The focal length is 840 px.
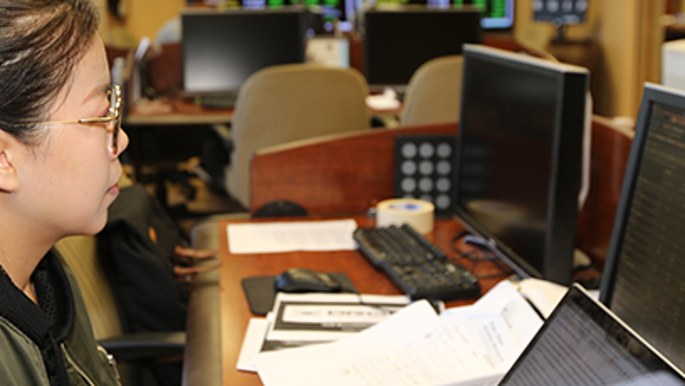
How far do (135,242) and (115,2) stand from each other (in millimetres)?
4731

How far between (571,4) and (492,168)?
5.38 metres

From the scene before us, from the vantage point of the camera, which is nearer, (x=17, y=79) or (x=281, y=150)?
(x=17, y=79)

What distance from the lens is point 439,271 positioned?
5.19 feet

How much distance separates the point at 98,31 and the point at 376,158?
3.96 ft

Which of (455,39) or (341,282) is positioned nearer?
(341,282)

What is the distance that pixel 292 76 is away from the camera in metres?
3.33

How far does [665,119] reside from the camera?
3.60 feet

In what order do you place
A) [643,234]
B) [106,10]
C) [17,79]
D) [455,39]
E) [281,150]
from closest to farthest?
1. [17,79]
2. [643,234]
3. [281,150]
4. [455,39]
5. [106,10]

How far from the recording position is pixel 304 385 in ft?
3.68

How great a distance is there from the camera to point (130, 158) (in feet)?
14.8

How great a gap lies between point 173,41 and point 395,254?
12.2 feet

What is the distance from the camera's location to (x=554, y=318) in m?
0.97

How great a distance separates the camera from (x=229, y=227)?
2.04m

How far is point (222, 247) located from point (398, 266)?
462mm

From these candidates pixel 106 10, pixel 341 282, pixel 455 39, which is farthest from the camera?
pixel 106 10

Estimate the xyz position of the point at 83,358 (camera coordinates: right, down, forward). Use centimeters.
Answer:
(-34, 21, 107)

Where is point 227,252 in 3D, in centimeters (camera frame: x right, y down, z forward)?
(-25, 13, 184)

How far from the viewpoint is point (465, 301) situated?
4.93ft

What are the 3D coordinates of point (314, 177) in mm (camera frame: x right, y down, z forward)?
(-71, -41, 2145)

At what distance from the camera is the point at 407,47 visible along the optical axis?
4664mm

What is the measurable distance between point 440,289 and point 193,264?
67 cm
